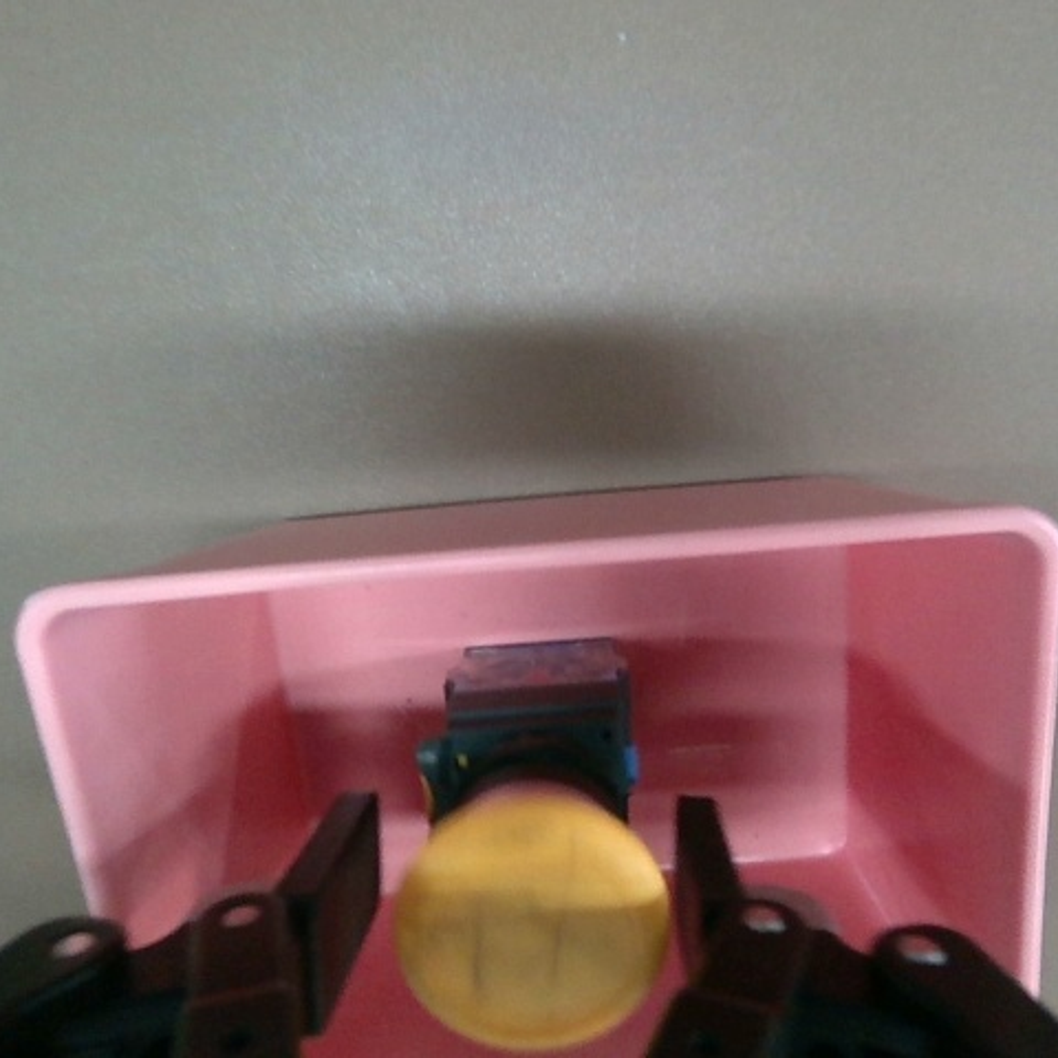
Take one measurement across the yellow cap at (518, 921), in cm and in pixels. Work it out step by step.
Real size ≈ 3.9 cm
Edge pixels: (395, 921), (668, 921)
Size in the image = 668 − 395 = 273 px
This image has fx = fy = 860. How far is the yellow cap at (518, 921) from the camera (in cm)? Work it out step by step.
Distance from the camera = focal length × real size / size in the image = 860 × 3.9 / 273 = 12.3 cm
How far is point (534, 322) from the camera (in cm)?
18.0
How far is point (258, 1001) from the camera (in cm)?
9.2
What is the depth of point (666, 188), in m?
0.175
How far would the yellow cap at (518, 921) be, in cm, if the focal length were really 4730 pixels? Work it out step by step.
Distance from the camera = focal length × real size / size in the image = 4730 × 3.9 / 273 = 67.6 cm
